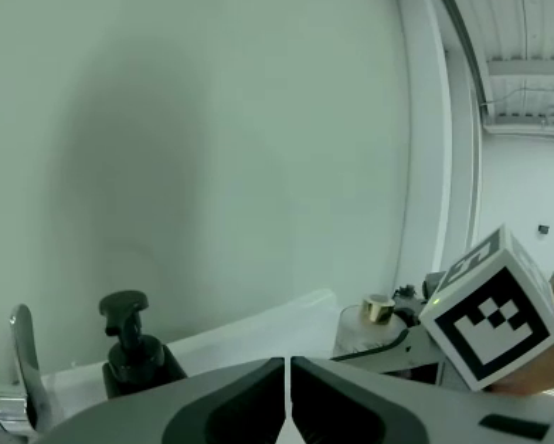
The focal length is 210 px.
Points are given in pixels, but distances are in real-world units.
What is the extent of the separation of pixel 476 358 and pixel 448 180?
44.52 inches

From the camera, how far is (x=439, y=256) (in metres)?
0.930

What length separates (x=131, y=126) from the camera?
0.949 feet

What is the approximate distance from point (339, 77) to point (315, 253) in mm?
519

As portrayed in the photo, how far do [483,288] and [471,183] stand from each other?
1991mm

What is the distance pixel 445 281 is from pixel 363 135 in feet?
2.140

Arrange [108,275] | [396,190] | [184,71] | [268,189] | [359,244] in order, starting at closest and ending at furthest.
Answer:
[108,275], [184,71], [268,189], [359,244], [396,190]

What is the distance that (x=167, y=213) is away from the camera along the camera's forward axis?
33.7cm

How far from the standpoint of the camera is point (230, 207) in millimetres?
407

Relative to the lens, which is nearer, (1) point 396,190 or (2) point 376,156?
(2) point 376,156

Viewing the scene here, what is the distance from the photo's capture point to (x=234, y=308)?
0.425 metres

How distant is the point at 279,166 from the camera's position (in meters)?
0.471

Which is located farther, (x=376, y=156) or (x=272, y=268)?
(x=376, y=156)

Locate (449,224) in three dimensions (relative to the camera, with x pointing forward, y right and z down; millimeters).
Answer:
(1505, 1452, -23)

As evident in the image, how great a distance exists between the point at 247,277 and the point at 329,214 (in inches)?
11.54

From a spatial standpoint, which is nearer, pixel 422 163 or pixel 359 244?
pixel 359 244

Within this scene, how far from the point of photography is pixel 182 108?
33.4 cm

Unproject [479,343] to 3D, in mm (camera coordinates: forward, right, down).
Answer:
(83, 122, 68)

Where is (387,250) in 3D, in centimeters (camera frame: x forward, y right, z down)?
(87.2, 49.0, 11.6)

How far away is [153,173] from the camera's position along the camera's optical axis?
318mm

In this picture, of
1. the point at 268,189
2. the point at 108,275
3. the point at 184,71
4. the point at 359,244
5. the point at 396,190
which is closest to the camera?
the point at 108,275

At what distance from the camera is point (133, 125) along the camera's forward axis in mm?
292

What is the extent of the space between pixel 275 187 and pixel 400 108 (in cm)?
79.7
